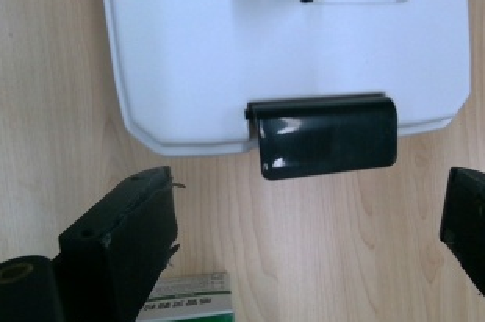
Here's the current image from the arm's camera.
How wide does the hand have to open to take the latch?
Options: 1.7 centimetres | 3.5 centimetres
3.5 centimetres
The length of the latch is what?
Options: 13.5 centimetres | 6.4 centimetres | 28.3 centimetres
6.4 centimetres
